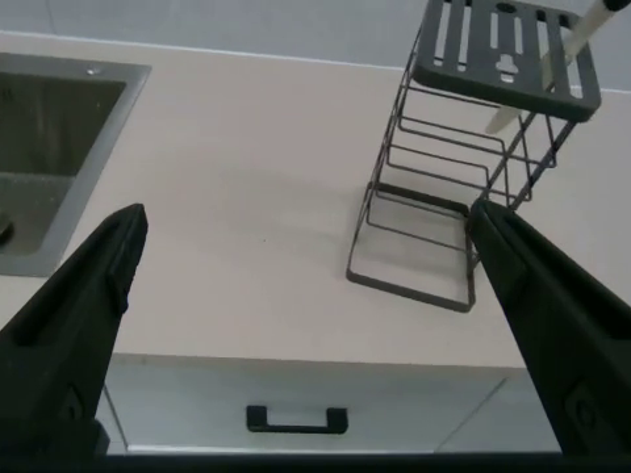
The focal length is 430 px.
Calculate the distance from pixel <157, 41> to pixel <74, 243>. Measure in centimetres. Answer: approx 48 cm
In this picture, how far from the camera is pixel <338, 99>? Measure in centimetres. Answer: 67 cm, roughly.
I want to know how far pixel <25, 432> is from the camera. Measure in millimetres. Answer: About 60 mm.
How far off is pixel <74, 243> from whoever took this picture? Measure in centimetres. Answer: It's 37 cm away.
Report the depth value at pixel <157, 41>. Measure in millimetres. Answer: The depth is 708 mm.
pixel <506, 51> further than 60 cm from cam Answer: No
